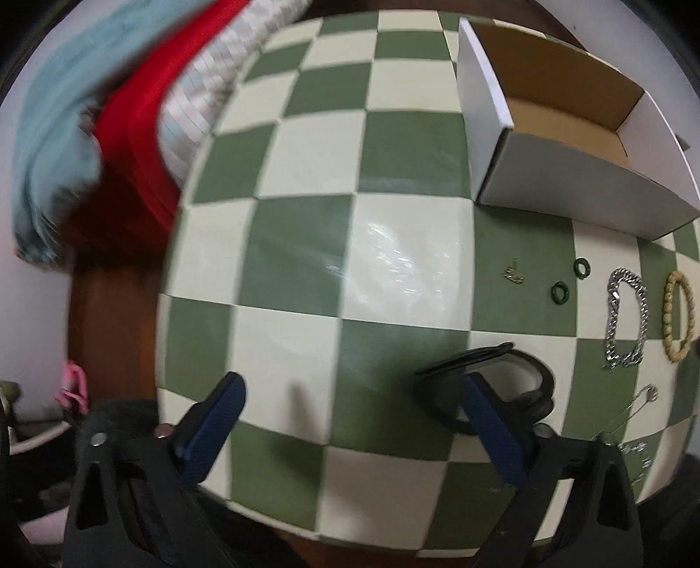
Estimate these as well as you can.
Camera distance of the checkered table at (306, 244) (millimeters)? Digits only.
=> 167
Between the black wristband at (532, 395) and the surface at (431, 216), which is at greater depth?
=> surface at (431, 216)
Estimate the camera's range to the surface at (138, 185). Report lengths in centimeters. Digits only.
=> 27.6
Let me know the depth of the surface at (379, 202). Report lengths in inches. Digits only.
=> 6.3
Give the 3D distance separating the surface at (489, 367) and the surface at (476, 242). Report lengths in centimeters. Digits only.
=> 7.3
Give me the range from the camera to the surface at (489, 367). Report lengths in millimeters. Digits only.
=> 134
